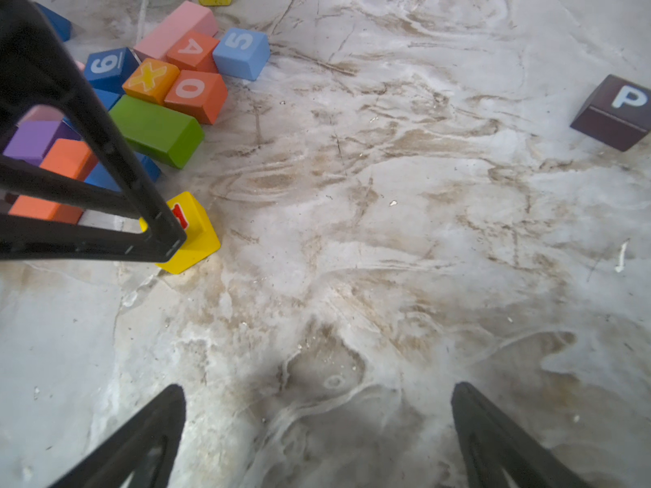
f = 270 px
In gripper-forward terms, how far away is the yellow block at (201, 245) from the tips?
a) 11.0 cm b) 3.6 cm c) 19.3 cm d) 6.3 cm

d) 6.3 cm

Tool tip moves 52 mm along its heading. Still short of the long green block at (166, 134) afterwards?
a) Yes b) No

a) Yes

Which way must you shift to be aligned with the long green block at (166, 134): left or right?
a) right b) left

b) left

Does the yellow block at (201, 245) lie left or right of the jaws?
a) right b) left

b) left

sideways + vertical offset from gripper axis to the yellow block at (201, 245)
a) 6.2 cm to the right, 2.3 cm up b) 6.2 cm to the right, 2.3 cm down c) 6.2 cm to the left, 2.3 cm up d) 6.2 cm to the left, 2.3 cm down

c) 6.2 cm to the left, 2.3 cm up

